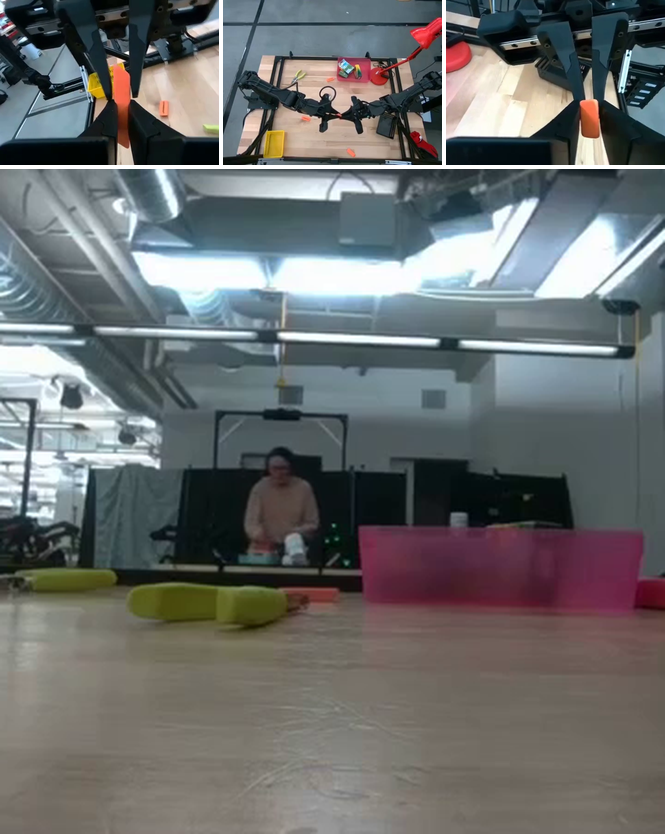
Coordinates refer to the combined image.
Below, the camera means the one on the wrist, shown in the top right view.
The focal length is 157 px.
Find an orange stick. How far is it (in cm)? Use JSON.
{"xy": [589, 118], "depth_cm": 9.6}
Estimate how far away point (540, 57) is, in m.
0.187
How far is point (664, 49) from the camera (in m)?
2.819
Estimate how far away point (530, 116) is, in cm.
41.9
